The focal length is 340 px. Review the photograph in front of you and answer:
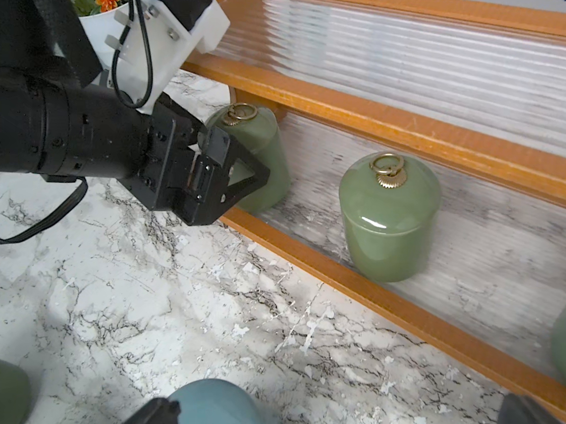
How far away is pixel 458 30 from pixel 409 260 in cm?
15.8

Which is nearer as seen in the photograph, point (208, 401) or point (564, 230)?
point (208, 401)

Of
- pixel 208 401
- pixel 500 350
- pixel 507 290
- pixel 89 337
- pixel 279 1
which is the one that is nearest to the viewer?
pixel 208 401

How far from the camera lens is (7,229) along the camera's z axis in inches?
18.40

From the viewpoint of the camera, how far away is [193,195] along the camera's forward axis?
0.254 m

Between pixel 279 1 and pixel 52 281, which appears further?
pixel 52 281

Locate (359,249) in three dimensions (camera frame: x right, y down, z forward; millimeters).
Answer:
(60, 27, 258)

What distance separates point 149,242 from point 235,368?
0.177 metres

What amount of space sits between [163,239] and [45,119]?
20.6 cm

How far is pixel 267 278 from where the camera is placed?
0.334 m

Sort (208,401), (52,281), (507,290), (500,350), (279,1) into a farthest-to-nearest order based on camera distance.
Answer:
(52,281) > (279,1) > (507,290) > (500,350) > (208,401)

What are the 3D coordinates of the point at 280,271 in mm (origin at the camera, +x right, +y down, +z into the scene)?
(0, 54, 335)

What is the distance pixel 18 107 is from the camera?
195 mm

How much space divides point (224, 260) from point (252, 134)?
125mm

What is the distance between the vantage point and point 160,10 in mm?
229

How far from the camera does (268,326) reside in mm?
305

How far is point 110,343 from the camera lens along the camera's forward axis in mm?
337

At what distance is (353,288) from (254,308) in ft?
0.313

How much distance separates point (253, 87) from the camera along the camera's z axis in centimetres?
24.0

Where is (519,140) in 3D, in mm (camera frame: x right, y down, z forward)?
(122, -34, 162)

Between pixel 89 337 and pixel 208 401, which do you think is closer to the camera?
pixel 208 401

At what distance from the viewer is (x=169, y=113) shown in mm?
239

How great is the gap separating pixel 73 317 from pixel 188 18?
287mm
